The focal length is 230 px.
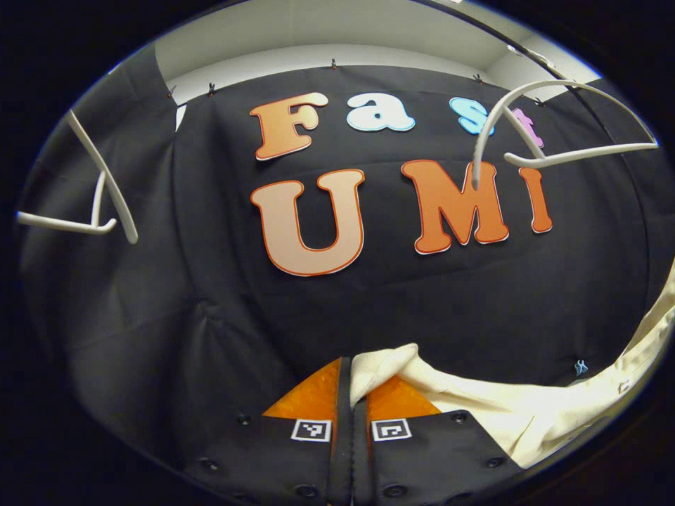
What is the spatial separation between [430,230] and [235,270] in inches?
24.13

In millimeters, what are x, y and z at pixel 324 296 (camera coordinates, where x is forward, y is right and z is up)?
(628, -38, -140)

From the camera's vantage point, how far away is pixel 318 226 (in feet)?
2.056

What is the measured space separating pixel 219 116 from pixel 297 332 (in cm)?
96.4

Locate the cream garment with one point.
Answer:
(534, 408)

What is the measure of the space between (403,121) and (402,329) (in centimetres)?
75.1

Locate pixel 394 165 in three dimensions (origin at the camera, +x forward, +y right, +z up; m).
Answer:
(0.605, 0.164, 0.295)

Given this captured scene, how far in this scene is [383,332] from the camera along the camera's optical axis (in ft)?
2.001

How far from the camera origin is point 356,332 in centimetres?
62.0

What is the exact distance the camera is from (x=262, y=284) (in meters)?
0.658

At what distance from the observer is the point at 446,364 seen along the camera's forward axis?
0.585 m

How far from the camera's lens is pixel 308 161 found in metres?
0.624

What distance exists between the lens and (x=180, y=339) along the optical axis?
0.481 m

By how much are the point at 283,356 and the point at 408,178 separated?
76.6 cm

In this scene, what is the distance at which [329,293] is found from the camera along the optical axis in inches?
24.66
